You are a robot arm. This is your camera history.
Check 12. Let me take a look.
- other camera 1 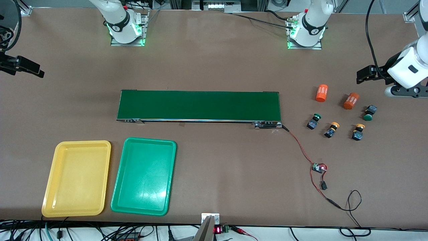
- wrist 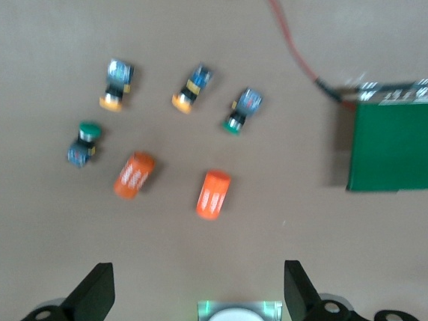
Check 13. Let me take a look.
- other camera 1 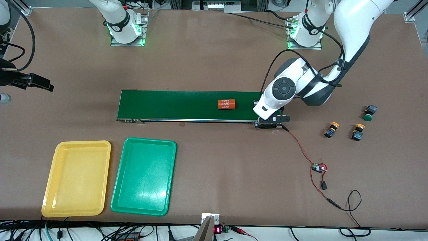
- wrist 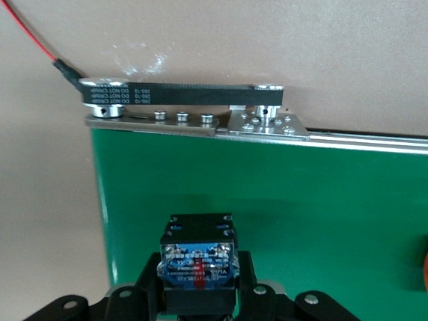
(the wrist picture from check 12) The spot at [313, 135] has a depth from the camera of 526 millimetres.
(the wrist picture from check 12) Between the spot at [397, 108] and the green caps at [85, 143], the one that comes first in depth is the spot at [397, 108].
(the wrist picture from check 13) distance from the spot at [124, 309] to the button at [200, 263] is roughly 39 millimetres
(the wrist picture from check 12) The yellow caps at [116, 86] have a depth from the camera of 489 millimetres.
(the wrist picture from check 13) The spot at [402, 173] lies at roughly 163 millimetres from the camera.
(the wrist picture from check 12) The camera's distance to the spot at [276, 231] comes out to 595 millimetres.
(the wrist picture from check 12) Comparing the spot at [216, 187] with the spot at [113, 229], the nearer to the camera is the spot at [216, 187].
